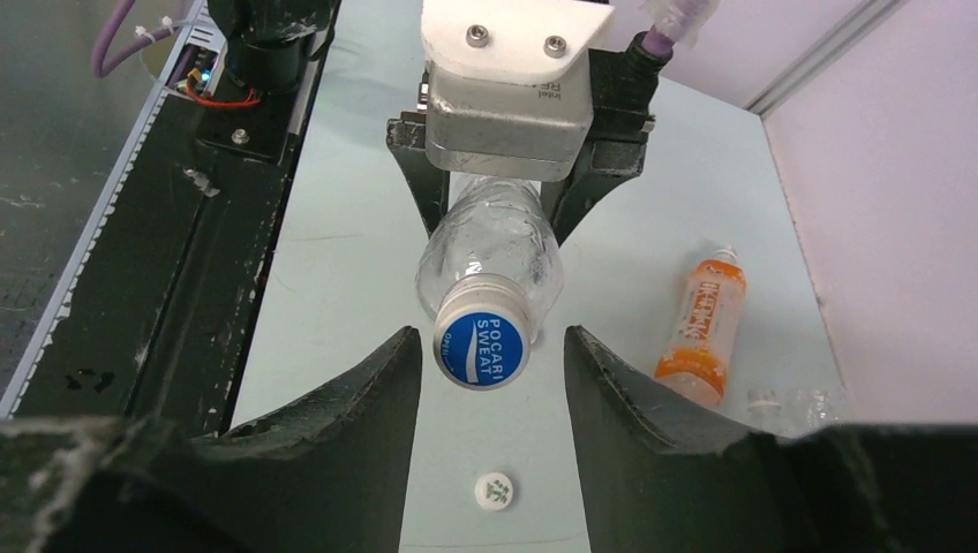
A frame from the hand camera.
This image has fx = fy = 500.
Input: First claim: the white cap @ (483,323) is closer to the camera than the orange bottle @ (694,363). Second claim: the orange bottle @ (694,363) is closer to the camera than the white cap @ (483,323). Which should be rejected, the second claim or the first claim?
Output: The second claim.
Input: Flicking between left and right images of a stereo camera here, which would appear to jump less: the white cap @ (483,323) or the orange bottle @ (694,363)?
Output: The orange bottle.
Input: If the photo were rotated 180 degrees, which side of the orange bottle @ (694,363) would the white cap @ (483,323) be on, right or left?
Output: Right.
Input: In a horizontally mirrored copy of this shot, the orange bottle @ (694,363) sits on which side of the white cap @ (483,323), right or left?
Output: Left.
